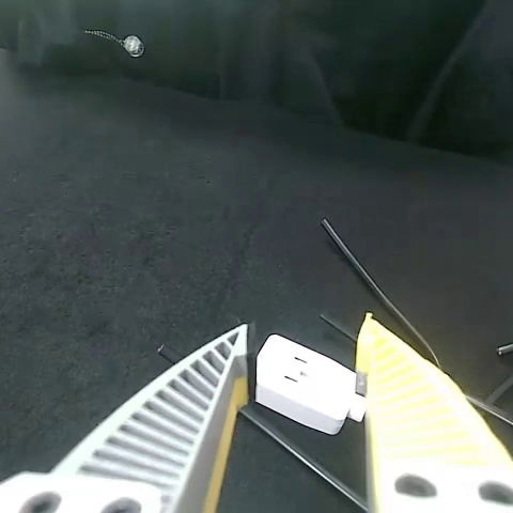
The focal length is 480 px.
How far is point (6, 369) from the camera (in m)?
0.234
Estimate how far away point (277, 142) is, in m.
0.405
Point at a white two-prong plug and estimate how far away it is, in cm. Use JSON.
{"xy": [301, 384], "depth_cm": 22.5}
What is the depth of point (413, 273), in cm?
31.5
